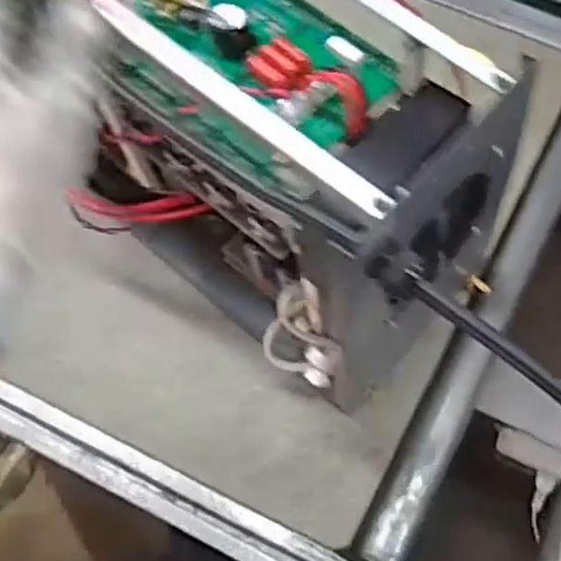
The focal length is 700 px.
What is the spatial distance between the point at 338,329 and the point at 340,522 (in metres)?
0.167

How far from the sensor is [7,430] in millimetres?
648

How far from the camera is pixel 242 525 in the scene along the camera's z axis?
0.613 meters

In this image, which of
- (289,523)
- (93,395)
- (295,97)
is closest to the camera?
(295,97)

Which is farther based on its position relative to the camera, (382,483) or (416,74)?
(382,483)

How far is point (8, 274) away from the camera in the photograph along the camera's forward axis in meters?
0.319

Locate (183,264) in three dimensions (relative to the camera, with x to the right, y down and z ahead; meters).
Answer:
(-0.097, -0.015, 0.749)

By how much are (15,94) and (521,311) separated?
97.7cm

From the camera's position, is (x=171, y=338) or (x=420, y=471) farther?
(x=171, y=338)

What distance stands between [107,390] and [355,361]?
22.7 cm

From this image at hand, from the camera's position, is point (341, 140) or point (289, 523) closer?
point (341, 140)

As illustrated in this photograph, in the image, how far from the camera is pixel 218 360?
2.201ft

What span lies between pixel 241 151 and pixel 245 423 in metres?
0.285

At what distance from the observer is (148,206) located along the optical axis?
2.051ft

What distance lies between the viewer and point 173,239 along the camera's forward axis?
2.530 feet

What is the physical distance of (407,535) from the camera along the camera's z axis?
0.612m

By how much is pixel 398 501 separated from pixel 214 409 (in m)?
0.187

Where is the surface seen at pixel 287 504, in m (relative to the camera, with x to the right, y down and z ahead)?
(0.008, 0.195, 0.612)

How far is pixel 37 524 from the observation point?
0.740m

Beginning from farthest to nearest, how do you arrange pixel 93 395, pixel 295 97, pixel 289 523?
pixel 93 395 > pixel 289 523 > pixel 295 97

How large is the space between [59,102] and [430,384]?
0.419 m

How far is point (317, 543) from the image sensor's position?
1.949 ft

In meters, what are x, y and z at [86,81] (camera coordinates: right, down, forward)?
(-0.084, -0.088, 0.333)
